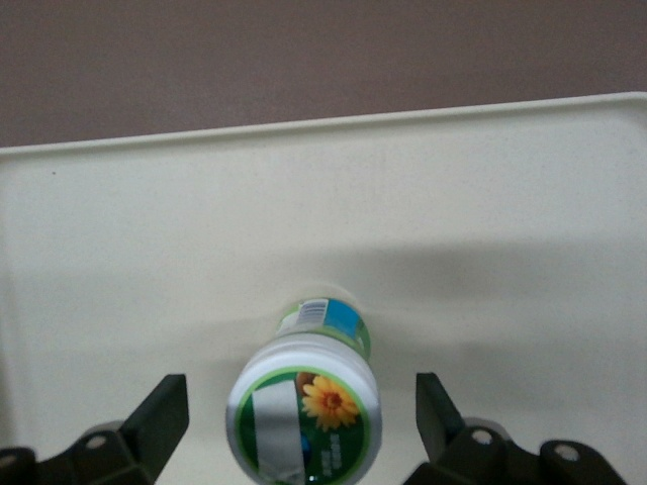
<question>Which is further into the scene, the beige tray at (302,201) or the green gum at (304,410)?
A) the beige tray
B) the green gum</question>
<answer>A</answer>
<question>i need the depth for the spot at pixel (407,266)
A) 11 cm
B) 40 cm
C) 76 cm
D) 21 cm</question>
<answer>D</answer>
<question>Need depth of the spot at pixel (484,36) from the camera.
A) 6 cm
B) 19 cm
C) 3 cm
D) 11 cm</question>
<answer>B</answer>
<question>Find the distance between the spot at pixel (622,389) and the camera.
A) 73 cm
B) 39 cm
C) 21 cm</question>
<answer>C</answer>
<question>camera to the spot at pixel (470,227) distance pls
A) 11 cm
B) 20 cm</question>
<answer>B</answer>
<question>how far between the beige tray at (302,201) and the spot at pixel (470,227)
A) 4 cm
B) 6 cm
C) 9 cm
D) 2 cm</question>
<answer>C</answer>
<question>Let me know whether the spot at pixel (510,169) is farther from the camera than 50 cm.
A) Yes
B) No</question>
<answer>B</answer>
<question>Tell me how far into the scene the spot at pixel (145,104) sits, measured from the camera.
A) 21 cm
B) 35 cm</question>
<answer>A</answer>
